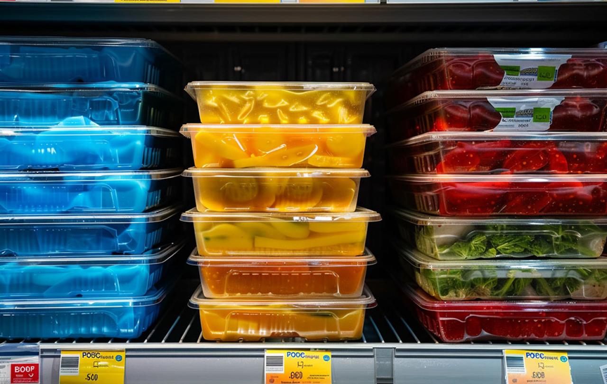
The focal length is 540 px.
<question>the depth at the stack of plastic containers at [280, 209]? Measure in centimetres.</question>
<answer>It's roughly 49.5 centimetres from the lens.</answer>
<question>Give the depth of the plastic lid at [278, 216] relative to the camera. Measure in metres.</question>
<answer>Depth: 0.485 metres.</answer>
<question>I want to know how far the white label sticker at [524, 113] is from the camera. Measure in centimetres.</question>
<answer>I'd say 48.4 centimetres.</answer>
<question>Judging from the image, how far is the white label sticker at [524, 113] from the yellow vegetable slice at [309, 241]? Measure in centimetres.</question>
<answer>It's about 22.6 centimetres.</answer>
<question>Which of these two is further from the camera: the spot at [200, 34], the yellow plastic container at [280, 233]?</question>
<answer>The farther one is the spot at [200, 34].</answer>
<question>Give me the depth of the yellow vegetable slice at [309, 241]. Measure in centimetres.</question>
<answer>Depth: 49.0 centimetres.</answer>
